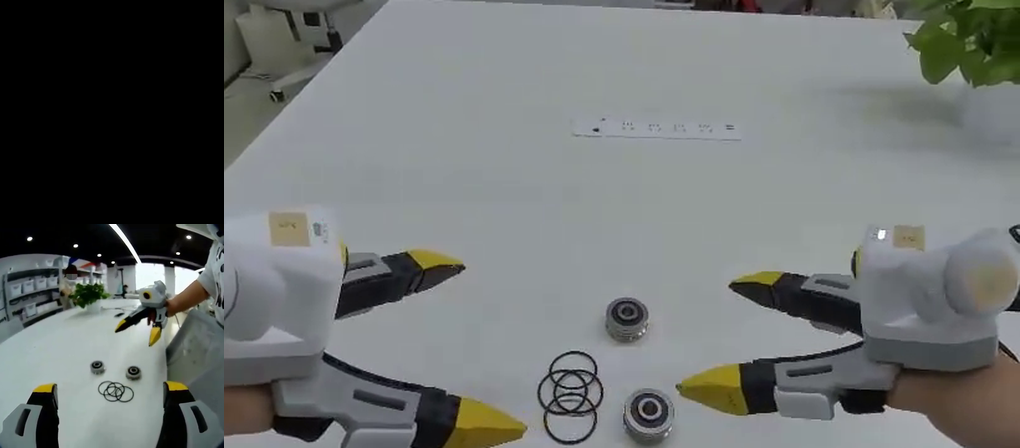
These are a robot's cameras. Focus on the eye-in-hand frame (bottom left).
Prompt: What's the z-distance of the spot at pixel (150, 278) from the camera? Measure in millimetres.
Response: 4020 mm.

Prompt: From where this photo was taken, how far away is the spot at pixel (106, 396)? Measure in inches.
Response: 7.8 in.

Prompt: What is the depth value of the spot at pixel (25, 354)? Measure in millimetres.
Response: 346 mm.

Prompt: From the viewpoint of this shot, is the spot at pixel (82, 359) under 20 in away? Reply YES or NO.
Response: YES.

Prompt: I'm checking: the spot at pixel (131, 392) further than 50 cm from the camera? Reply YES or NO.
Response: NO.

